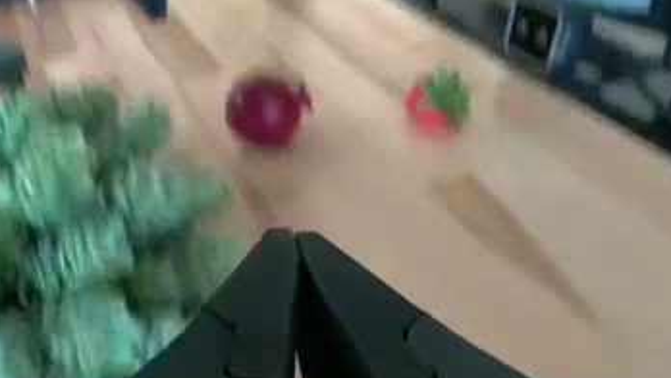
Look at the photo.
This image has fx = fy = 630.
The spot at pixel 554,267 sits 0.336m from the camera.
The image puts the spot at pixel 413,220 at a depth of 0.365m.
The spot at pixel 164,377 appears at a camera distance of 0.059m.
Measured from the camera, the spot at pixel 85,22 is 0.611m away.
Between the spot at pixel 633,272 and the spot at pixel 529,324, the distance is 0.065m.
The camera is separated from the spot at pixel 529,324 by 0.307m.
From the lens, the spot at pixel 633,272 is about 0.333m away.
